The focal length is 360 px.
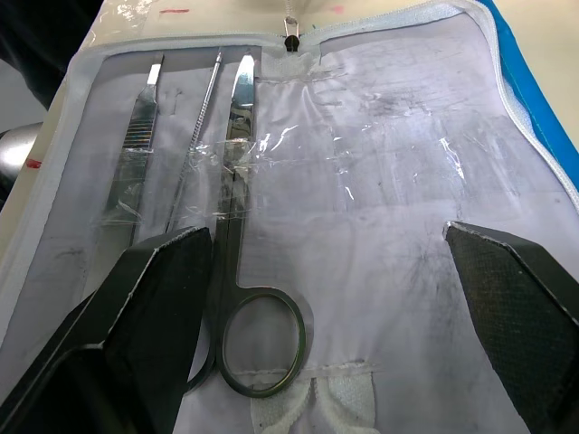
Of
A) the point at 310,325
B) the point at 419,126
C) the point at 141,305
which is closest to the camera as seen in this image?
the point at 141,305

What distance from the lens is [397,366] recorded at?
84mm

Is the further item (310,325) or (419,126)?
(419,126)

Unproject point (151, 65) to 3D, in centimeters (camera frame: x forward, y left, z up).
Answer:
(14.9, 5.8, 6.2)

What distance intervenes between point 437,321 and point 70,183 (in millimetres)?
122

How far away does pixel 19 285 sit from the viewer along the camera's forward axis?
105 mm

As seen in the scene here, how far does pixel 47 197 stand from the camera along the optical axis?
0.12 metres

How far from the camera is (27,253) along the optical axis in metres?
0.11

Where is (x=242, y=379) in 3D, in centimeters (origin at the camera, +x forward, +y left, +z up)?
(8.5, 1.1, -4.0)

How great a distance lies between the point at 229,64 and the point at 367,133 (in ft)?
0.22

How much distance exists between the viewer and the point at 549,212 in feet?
0.33

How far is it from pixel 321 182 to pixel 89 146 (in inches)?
3.37

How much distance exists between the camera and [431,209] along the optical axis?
0.340 feet

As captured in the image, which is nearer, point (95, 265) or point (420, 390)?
point (420, 390)

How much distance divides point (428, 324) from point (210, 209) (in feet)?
0.23

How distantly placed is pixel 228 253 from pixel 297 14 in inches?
4.87

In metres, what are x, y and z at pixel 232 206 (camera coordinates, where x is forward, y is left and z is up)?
(0.110, 0.018, 0.002)

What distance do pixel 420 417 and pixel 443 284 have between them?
32 millimetres

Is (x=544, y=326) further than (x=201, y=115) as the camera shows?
No

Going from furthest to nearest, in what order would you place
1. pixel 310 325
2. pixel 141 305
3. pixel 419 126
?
1. pixel 419 126
2. pixel 310 325
3. pixel 141 305

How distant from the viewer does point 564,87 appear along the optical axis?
0.399 ft

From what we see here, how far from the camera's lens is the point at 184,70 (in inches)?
5.77

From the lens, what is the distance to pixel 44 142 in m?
0.14
